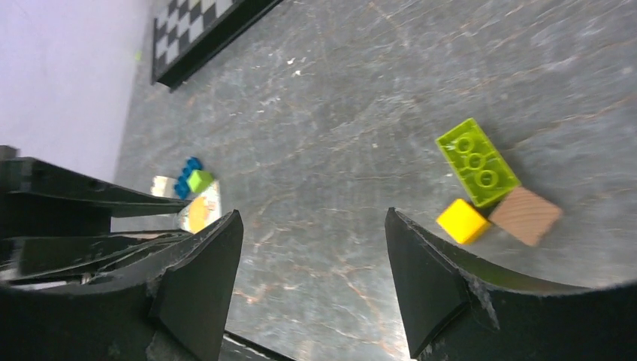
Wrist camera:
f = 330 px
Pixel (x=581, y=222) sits 21.8 cm from the camera.
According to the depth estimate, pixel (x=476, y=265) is 8.5 cm from the camera.
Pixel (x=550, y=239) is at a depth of 22.6 cm.
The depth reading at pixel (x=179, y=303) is 8.2 cm.
